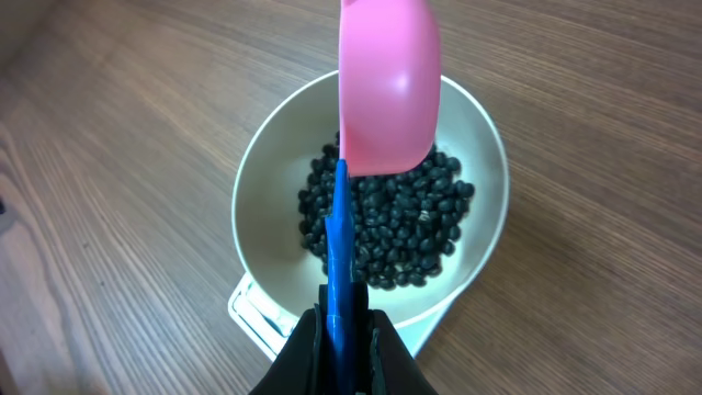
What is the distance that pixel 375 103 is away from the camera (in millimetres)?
120

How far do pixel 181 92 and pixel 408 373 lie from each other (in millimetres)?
476

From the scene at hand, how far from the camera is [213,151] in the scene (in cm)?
39.9

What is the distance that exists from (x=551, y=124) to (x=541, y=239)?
0.10 m

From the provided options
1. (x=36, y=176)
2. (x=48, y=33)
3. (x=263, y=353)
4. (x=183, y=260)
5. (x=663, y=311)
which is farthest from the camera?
(x=48, y=33)

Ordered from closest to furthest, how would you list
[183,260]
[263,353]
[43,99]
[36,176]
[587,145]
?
[587,145] → [263,353] → [183,260] → [36,176] → [43,99]

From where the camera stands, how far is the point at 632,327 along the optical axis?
0.23m

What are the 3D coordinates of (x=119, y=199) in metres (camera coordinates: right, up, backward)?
(-0.277, -0.003, -0.428)

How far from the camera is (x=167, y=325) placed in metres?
0.35

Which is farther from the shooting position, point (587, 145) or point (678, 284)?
point (587, 145)

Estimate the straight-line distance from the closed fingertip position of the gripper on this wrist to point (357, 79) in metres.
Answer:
0.08

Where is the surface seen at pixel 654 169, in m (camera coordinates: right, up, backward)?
(0.218, 0.019, -0.249)

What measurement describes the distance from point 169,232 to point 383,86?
1.129ft

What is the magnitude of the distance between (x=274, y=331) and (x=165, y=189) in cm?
22.4

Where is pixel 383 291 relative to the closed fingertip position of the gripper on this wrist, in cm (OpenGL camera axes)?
(2.5, -3.0, -15.0)

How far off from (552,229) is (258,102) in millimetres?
315

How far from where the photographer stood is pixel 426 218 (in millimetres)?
236

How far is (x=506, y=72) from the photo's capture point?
0.31 meters

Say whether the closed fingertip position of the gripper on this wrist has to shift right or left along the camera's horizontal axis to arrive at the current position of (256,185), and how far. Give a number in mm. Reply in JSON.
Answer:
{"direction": "left", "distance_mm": 64}

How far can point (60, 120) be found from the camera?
52.7 cm

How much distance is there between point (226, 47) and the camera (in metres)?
0.45

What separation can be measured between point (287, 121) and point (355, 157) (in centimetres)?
13.8

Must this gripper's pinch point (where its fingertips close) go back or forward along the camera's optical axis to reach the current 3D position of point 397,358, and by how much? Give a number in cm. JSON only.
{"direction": "back", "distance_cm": 2.8}

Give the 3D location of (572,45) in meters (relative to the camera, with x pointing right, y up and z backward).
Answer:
(0.190, 0.128, -0.298)

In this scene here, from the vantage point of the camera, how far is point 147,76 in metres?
0.49

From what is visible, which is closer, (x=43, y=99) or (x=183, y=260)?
(x=183, y=260)

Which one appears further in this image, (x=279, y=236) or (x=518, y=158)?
(x=518, y=158)
